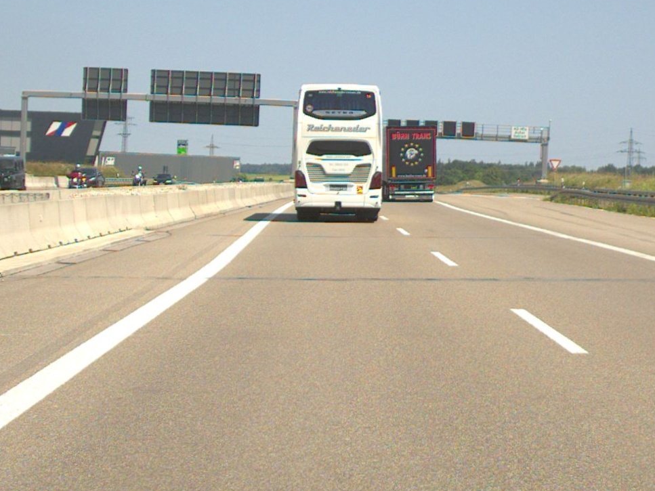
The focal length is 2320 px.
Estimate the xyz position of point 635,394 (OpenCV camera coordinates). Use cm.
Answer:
(214, 103, 1606)

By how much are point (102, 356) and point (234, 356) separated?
1.08 metres

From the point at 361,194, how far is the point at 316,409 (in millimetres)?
50909

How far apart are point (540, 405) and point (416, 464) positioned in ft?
10.3

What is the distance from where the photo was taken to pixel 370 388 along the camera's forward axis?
1635 cm

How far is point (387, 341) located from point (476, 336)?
3.04 feet

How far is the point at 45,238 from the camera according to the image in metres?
36.8

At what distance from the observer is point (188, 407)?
588 inches

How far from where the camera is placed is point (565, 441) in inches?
521

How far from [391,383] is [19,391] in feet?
8.72

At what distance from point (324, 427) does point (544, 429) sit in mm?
1313

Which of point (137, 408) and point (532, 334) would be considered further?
point (532, 334)

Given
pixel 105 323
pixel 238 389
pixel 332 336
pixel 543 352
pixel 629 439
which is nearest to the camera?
pixel 629 439

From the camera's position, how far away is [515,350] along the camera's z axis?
19680 millimetres

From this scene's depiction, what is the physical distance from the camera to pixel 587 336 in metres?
21.3

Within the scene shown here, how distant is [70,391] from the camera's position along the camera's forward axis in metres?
16.0

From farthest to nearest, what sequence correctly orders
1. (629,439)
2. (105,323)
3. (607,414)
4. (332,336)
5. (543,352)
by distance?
(105,323) > (332,336) > (543,352) > (607,414) > (629,439)

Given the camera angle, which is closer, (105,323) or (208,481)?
(208,481)

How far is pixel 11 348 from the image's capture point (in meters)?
19.5

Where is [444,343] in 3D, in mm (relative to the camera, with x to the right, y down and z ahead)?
(1013, 844, 20142)

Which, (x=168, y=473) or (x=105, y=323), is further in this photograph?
(x=105, y=323)

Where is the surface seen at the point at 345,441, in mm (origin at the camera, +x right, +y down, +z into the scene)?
(99, 1104, 13157)

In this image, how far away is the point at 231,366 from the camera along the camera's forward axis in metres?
18.1
